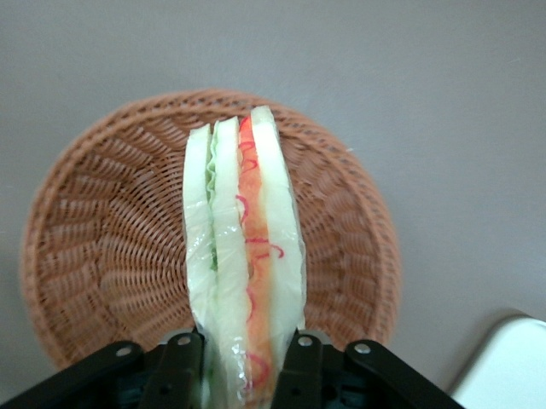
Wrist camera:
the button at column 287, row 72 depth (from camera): not found
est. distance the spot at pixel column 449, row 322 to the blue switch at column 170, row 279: no blue switch in view
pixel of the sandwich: column 243, row 256
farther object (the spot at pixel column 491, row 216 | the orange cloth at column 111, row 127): not in frame
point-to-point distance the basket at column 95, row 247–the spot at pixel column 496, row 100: 38 centimetres
